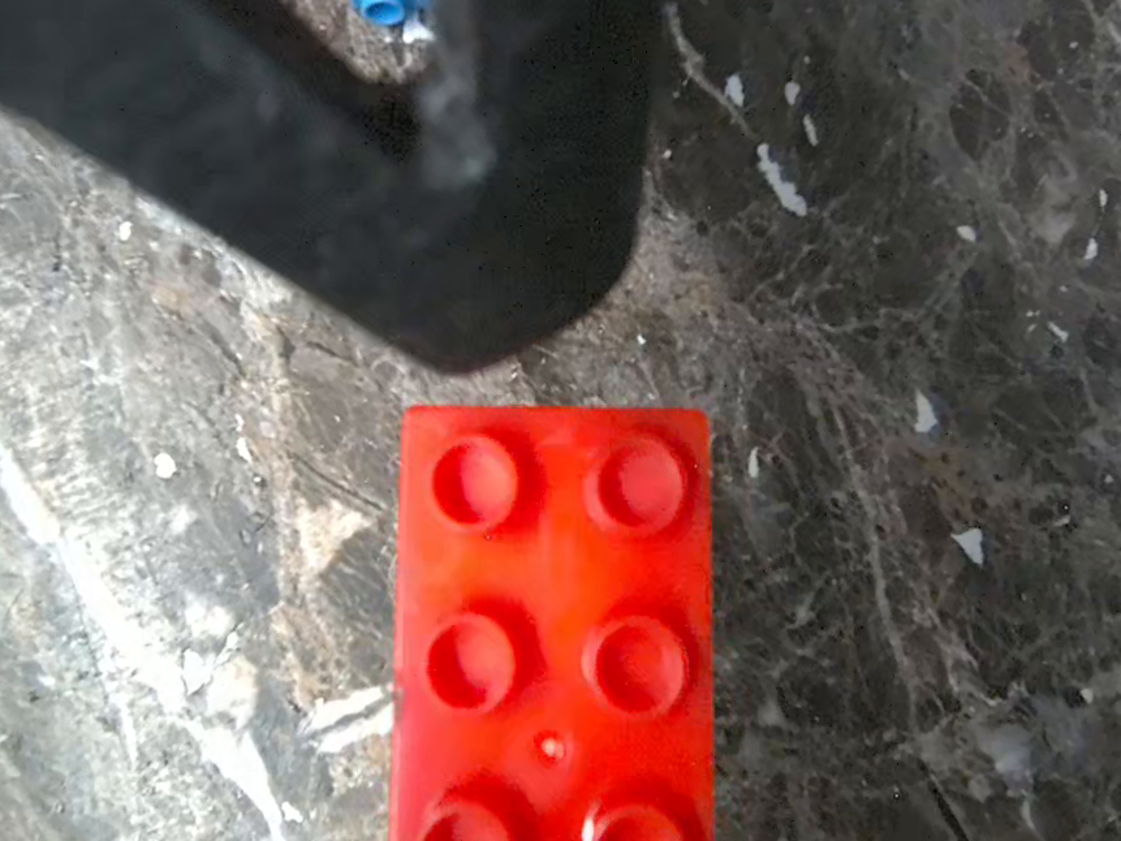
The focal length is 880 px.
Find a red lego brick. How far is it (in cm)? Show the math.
Location: (550, 757)
Edge pixels: (393, 764), (711, 768)
Apparent size = √((711 − 393)² + (768 − 764)²) = 318 px
Physical size ≈ 2.8 cm
Distance = focal length × physical size / apparent size = 880 × 2.8 / 318 = 7.7 cm
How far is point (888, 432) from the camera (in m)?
0.193
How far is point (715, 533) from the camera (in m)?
0.188
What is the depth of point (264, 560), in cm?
18.1
